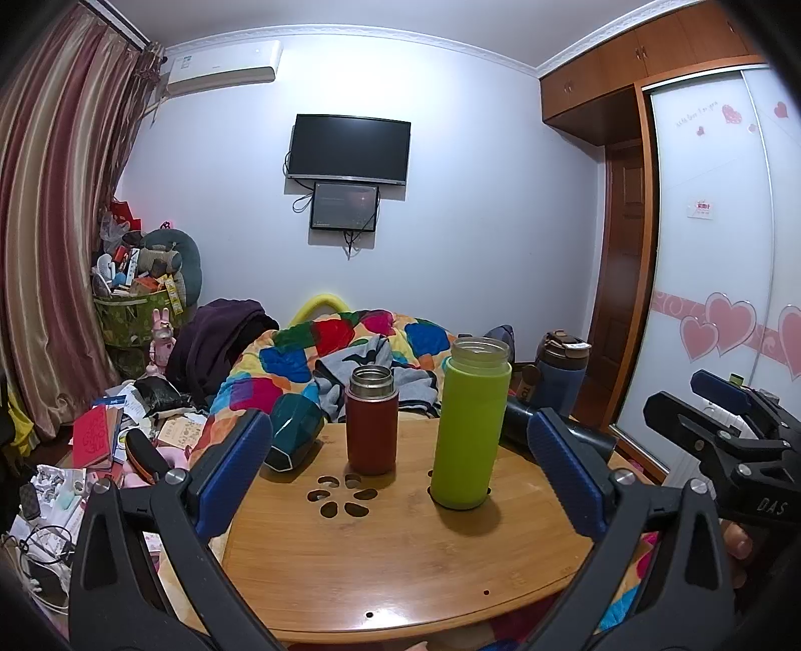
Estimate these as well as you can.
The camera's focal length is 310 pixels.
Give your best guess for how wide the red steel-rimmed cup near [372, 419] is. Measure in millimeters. approx. 57 mm
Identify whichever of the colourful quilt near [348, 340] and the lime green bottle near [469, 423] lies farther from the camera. the colourful quilt
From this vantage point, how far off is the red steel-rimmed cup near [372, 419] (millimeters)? approx. 318 mm
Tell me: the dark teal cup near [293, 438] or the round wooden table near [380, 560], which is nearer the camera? the round wooden table
